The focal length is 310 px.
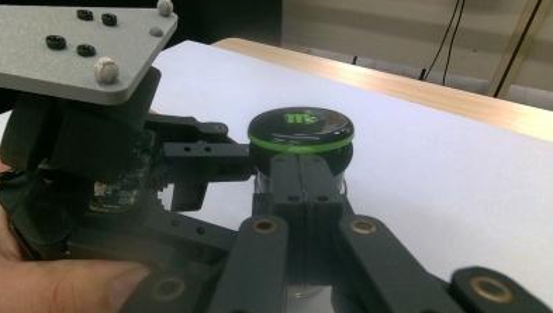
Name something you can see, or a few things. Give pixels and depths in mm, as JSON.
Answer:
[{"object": "jar", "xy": [301, 133], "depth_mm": 112}]

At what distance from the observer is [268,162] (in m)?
0.118

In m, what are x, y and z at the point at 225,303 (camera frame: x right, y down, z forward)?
(-0.008, 0.023, 0.048)

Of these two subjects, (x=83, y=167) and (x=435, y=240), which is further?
(x=435, y=240)

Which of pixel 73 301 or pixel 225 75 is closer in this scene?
pixel 73 301

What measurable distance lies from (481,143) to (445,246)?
130mm

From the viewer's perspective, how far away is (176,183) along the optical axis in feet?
0.524

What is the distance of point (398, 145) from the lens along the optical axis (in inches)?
11.15

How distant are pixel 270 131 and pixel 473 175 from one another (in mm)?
212

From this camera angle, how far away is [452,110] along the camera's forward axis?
1.196 ft

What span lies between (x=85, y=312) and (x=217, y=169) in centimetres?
8.0

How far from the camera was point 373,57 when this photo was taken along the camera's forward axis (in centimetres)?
145.6

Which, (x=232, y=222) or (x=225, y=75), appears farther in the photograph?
(x=225, y=75)

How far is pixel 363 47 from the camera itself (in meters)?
1.452

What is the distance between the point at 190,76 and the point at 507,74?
1306 millimetres

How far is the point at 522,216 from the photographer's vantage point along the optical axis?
0.217m

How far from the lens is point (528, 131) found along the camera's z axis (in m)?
0.329

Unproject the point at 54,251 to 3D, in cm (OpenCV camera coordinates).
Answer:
(-7.3, 3.1, 9.8)
